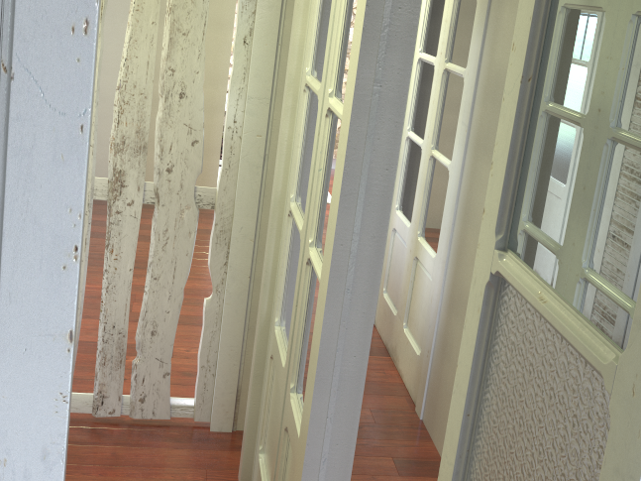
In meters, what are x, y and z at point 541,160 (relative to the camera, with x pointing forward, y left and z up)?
(1.12, -0.28, 0.10)

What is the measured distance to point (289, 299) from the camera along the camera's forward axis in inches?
129

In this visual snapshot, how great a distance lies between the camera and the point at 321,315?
2.04 m

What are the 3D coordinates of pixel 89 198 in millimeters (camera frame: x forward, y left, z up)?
(3536, 930, 169)

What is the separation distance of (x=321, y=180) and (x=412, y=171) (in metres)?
2.64

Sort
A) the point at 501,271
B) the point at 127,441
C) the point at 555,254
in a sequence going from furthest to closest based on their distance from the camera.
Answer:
the point at 127,441, the point at 501,271, the point at 555,254

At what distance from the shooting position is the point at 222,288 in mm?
3732

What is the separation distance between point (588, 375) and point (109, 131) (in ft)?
20.9

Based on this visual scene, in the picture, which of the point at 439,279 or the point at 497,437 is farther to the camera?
the point at 439,279

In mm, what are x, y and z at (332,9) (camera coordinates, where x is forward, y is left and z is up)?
(2466, -34, 660)

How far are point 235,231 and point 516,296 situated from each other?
99.1 inches

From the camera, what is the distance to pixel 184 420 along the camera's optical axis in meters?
3.93

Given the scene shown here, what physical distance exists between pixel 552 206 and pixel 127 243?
275cm

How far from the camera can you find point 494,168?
1.24 metres

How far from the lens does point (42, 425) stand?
0.71m

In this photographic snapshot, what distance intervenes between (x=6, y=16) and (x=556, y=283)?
703 millimetres

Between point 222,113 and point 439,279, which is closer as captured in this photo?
point 439,279

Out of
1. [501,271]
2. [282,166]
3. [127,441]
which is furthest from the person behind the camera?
[127,441]

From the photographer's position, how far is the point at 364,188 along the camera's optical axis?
1932 mm

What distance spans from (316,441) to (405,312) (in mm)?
2577

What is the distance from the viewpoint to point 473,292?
129cm

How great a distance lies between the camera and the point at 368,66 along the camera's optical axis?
1.85 metres

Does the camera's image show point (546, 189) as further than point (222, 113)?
No
